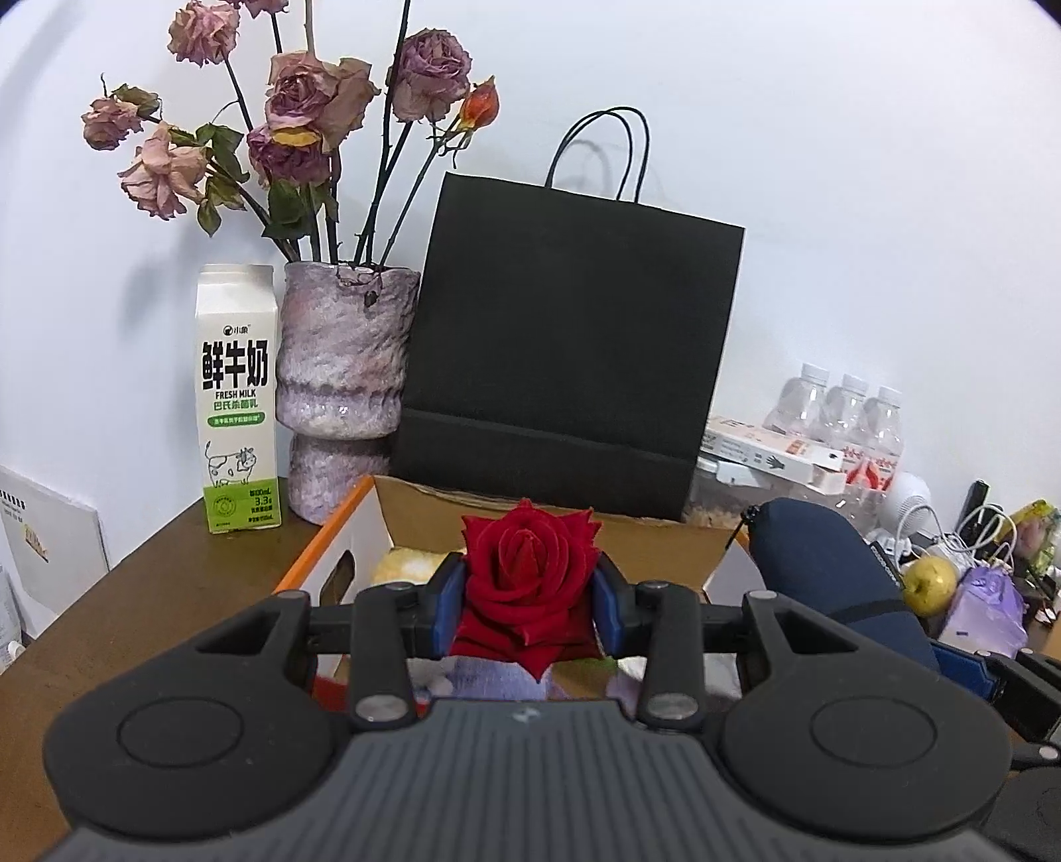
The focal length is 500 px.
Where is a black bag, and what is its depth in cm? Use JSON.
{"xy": [565, 342], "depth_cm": 38.7}
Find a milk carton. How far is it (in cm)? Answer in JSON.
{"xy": [233, 304], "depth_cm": 33.9}
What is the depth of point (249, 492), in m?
0.389
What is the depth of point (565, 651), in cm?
12.8
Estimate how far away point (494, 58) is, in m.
0.404
